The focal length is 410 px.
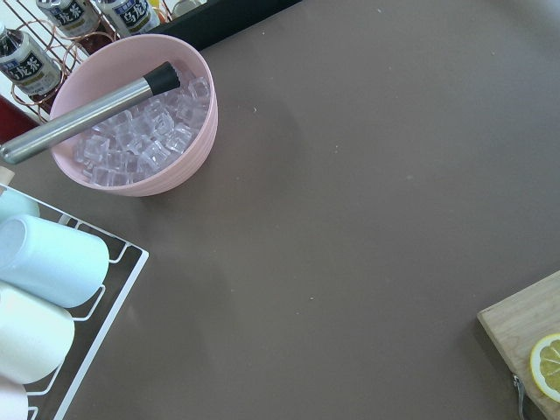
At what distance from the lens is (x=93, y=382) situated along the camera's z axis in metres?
0.452

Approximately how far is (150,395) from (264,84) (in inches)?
15.82

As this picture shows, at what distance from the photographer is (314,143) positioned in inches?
19.79

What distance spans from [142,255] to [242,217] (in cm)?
12.8

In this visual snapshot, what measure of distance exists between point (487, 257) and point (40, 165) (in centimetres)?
58.0

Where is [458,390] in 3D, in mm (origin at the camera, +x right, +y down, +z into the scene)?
(170, 170, 386)

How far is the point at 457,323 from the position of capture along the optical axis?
16.00 inches

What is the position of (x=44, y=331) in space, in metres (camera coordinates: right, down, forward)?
(-0.212, 0.107, 0.365)

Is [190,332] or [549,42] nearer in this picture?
[190,332]

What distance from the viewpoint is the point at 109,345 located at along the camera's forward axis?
463mm

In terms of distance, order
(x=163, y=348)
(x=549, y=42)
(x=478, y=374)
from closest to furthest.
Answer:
(x=478, y=374) → (x=163, y=348) → (x=549, y=42)

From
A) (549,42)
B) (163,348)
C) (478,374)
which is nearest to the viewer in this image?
(478,374)

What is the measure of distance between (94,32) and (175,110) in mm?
264

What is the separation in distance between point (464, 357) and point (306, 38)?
43.6 cm

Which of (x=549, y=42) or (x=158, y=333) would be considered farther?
(x=549, y=42)

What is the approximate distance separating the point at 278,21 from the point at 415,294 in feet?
1.356

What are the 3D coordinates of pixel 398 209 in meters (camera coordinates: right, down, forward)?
(0.132, -0.003, 0.456)

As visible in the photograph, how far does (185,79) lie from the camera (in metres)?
0.484

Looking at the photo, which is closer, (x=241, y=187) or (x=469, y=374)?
(x=469, y=374)

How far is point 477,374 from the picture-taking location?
388mm

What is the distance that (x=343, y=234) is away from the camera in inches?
18.02

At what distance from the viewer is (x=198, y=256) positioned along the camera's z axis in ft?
1.574

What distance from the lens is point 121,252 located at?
489 mm
